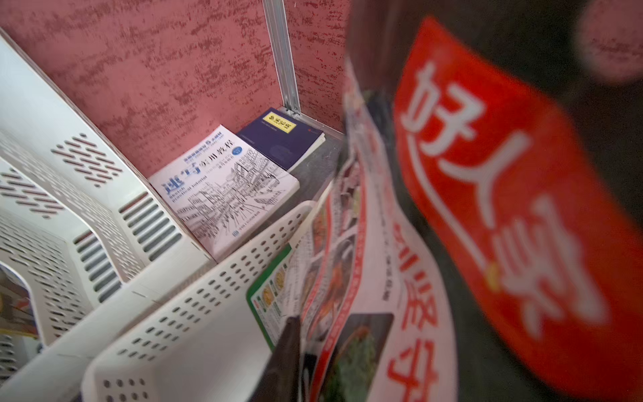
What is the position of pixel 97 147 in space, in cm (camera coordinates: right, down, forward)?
(-37.3, -8.1, 37.9)

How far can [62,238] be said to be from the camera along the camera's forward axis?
1.310ft

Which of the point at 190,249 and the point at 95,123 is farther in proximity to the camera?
the point at 95,123

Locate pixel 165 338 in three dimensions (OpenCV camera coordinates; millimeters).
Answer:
(-187, 159, 274)

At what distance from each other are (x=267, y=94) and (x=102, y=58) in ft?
1.06

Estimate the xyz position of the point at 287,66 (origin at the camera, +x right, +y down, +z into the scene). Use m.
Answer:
(-0.080, -0.311, 0.566)

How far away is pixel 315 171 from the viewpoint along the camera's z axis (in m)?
0.46

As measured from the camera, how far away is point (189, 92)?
0.45m

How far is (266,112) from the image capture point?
1.882ft

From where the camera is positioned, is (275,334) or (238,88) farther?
(238,88)

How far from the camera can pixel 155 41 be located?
37.6 cm

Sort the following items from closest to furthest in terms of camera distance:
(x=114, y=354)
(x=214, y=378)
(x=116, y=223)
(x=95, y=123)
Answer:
1. (x=114, y=354)
2. (x=214, y=378)
3. (x=95, y=123)
4. (x=116, y=223)

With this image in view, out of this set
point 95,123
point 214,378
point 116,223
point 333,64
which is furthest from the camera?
point 333,64

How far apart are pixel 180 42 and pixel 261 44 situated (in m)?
0.17

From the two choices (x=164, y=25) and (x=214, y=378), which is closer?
(x=214, y=378)

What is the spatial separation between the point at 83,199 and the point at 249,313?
0.31m

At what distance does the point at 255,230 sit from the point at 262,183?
90mm

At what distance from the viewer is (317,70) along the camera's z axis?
52.6 centimetres

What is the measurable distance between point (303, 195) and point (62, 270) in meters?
0.39

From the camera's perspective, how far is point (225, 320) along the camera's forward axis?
0.32 meters

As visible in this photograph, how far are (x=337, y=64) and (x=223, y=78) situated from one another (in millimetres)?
245

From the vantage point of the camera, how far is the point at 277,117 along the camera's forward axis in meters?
0.56

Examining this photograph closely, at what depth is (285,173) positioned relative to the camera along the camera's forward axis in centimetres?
44.0
